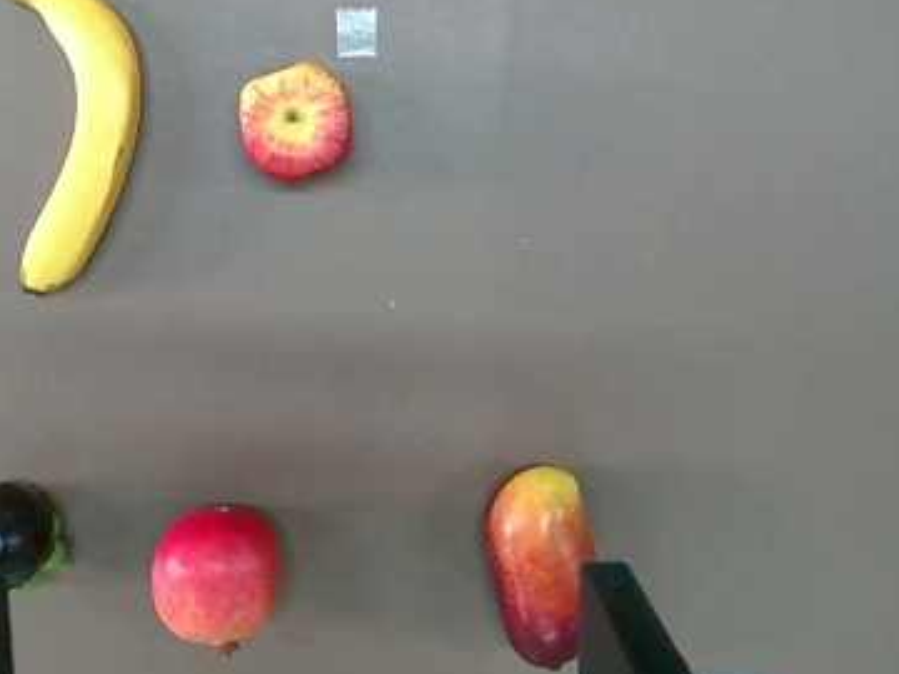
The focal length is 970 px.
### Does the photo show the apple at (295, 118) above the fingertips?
yes

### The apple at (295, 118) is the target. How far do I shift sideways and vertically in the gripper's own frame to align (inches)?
left 1.1 in / up 3.4 in

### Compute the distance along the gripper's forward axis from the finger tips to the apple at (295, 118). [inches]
14.9 in

